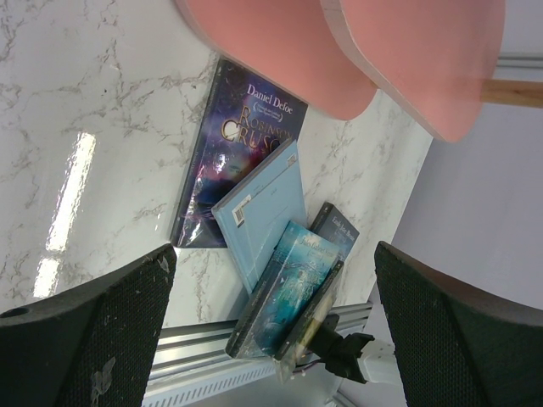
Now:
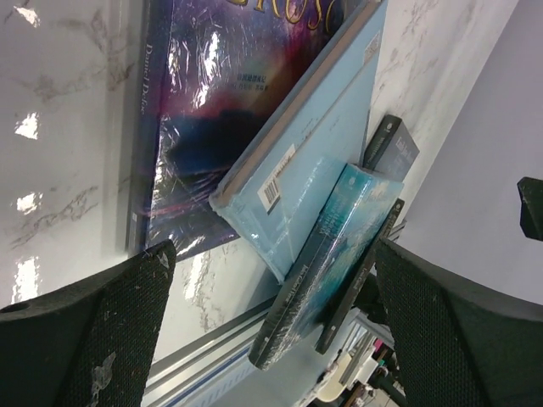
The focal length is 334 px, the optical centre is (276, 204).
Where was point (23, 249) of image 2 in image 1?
[135, 222]
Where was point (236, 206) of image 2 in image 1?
[221, 214]
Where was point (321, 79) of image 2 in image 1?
[263, 169]
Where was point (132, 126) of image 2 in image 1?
[184, 181]
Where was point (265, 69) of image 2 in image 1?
[240, 164]
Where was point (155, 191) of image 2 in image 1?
[189, 206]
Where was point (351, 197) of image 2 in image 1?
[291, 239]
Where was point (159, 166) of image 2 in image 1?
[192, 196]
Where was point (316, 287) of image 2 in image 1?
[271, 298]
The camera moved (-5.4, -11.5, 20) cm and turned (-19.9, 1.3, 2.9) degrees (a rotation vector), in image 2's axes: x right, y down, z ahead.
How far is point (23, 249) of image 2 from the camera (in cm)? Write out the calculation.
Same point in image 1: (135, 222)
Lens distortion: small
Corrected for the turn = (135, 222) rotated by (19.9, -1.3, -2.9) degrees = (118, 111)
Parallax in y = 111 - 249 = -138 px
Pixels from centre = 111 - 204 = -93 px
Depth = (focal length × move down - pixels from centre × move ahead) / parallax = (334 × (-11.5) - (-93) × 20) / (-138) = (-3841 - (-1860)) / (-138) = -1981 / (-138) = 14.4 cm
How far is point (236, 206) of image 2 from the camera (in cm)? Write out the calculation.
Same point in image 1: (221, 214)
Lens distortion: small
Corrected for the turn = (221, 214) rotated by (19.9, -1.3, -2.9) degrees = (208, 97)
Parallax in y = 97 - 206 = -109 px
Pixels from centre = 97 - 204 = -107 px
Depth = (focal length × move down - pixels from centre × move ahead) / parallax = (334 × (-11.5) - (-107) × 20) / (-109) = (-3841 - (-2140)) / (-109) = -1701 / (-109) = 15.6 cm
